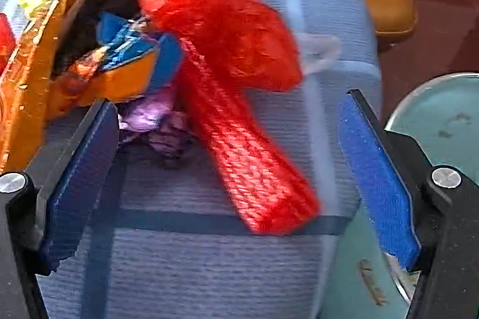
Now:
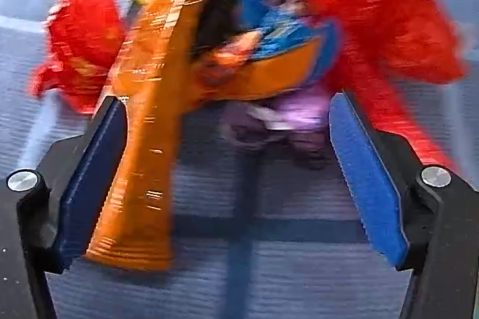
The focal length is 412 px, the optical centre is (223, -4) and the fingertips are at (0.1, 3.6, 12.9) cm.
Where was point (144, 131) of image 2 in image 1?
[14, 131]
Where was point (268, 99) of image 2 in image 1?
[120, 104]
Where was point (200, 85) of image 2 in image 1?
[63, 92]
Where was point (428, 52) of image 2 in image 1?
[262, 63]
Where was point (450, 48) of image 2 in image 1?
[289, 59]
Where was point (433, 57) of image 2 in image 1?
[265, 67]
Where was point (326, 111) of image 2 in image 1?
[169, 114]
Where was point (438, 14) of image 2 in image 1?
[274, 28]
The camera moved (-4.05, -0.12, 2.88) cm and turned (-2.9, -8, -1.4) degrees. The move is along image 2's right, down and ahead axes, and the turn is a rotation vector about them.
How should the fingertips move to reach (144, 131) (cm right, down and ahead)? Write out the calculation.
In image 1: (14, 131)
Lens distortion: too large to triangulate
Depth ≈ 13.9 cm
Right of the camera ≈ -2.8 cm
Down from the camera ≈ 4.8 cm
Offset = (right, down, depth) - fingertips = (-2.8, 4.8, 13.9) - (0.1, 3.6, 12.9) = (-2.9, 1.2, 1.0) cm
Is that point where the fingertips would close? maybe
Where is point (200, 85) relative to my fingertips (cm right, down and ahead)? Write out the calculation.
In image 1: (63, 92)
Lens distortion: too large to triangulate
Depth ≈ 15.9 cm
Right of the camera = (x - centre x) * depth / focal length = (200 - 223) * 15.9 / 412 = -0.9 cm
Down from the camera = (y - centre y) * depth / focal length = (85 - (-4)) * 15.9 / 412 = 3.4 cm
Offset = (right, down, depth) - fingertips = (-0.9, 3.4, 15.9) - (0.1, 3.6, 12.9) = (-1.0, -0.2, 3.0) cm
Is that point where the fingertips would close? no
